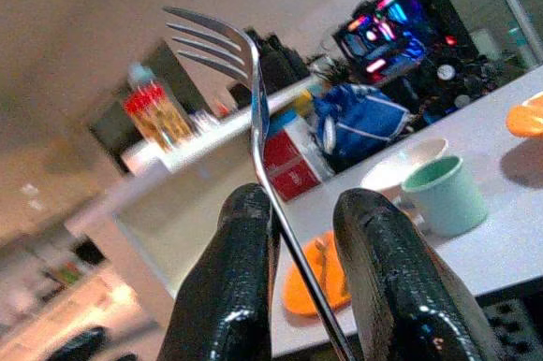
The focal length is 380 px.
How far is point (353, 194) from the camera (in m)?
0.094
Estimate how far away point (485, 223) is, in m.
0.445
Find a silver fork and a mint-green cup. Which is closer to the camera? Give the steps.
Silver fork: at (232, 50), depth ≈ 13.2 cm
Mint-green cup: at (442, 189), depth ≈ 45.0 cm
Compare the depths: 13.2 < 45.0
Closer: silver fork
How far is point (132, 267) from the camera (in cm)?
77.7
